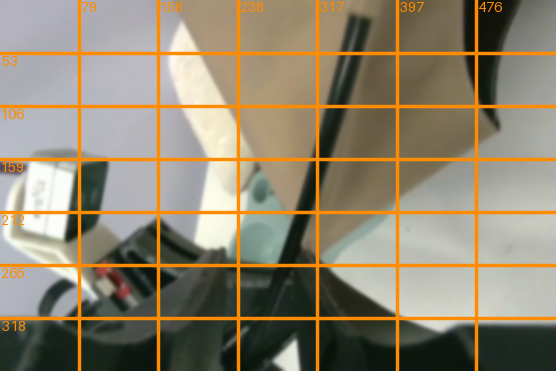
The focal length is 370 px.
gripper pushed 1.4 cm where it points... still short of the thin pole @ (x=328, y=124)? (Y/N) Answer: Y
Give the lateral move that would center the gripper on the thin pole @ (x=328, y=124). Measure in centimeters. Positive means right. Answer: 2.5
